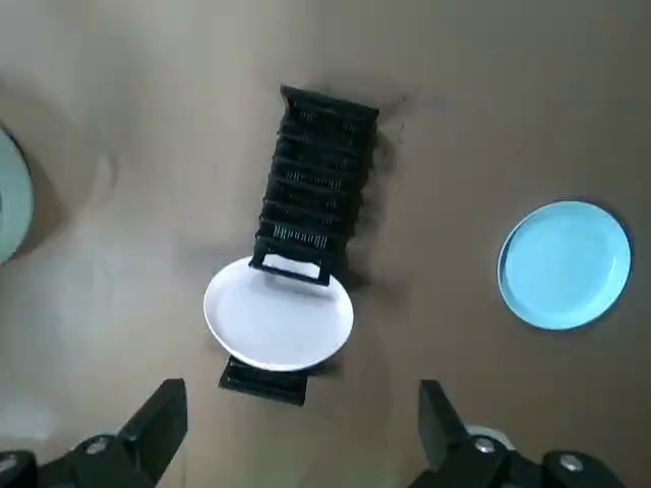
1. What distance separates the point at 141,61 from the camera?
52.5 cm
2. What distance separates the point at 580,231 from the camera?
55.2 cm
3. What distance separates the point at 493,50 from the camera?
51.5 cm
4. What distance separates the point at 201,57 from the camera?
52.3 cm
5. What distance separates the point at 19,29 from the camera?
51.9 cm
